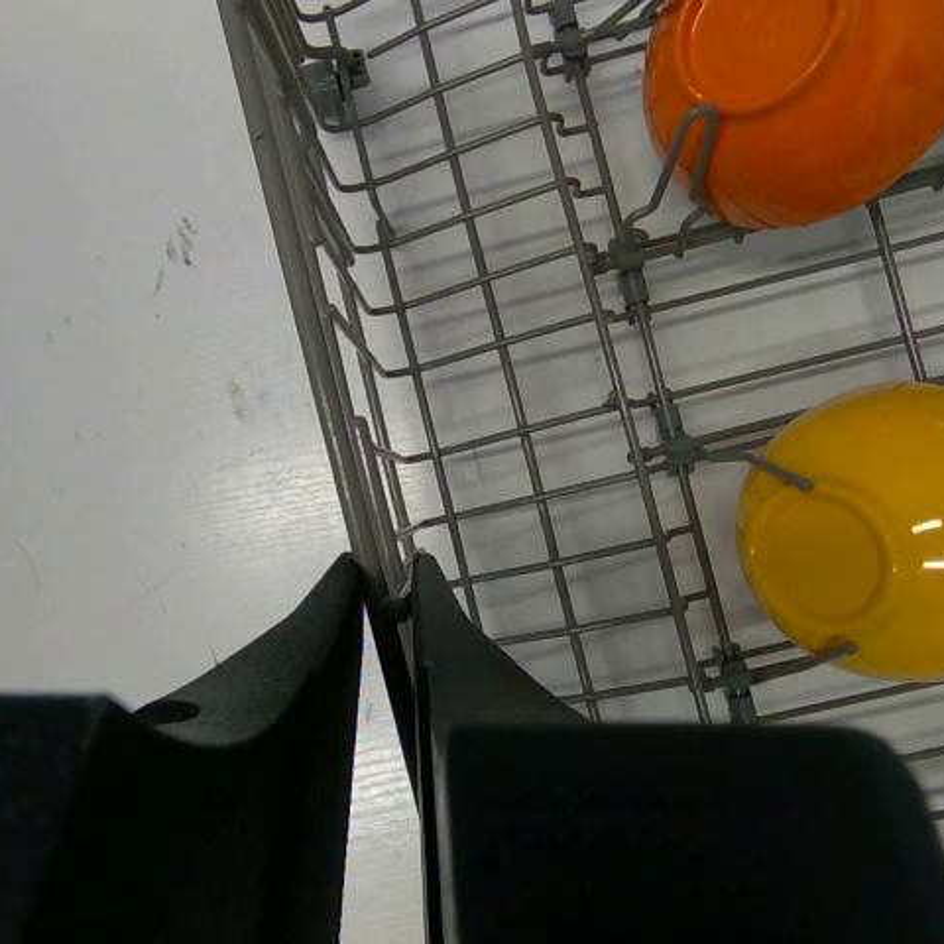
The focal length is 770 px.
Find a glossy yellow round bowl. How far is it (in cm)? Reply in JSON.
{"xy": [913, 555], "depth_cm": 24.1}
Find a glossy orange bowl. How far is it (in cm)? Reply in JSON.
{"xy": [834, 93], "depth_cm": 24.5}
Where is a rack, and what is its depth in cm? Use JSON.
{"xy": [506, 280], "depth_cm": 37.0}
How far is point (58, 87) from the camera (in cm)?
40.2
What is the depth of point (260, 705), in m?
0.08
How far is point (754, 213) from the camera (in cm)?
29.4
